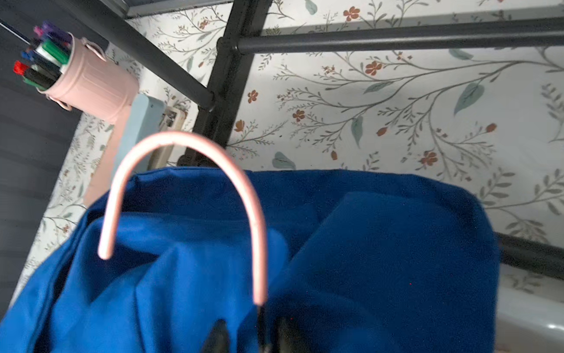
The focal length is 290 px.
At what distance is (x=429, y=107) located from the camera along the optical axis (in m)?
0.28

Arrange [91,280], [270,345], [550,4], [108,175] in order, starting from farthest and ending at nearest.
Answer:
[108,175]
[550,4]
[91,280]
[270,345]

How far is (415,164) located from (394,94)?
2.75 inches

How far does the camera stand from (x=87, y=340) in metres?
0.11

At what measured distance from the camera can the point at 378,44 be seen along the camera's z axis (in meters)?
0.28

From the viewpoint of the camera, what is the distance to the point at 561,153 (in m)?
0.24

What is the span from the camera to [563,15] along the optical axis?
0.26m

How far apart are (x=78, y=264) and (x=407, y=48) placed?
0.974 feet

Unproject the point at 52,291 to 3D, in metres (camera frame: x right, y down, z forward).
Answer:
(-0.104, 0.049, 0.124)

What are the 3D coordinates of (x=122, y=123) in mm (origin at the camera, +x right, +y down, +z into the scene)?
(-245, -75, 424)

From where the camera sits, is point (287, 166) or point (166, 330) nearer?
point (166, 330)

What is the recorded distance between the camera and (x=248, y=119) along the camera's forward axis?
36.7cm

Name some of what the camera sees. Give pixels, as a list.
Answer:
- pink hanger (179, 140)

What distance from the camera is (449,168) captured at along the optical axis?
264mm

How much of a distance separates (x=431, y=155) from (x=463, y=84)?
0.07 meters

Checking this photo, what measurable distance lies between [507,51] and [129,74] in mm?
506

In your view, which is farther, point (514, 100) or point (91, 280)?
point (514, 100)

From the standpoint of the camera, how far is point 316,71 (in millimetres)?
343
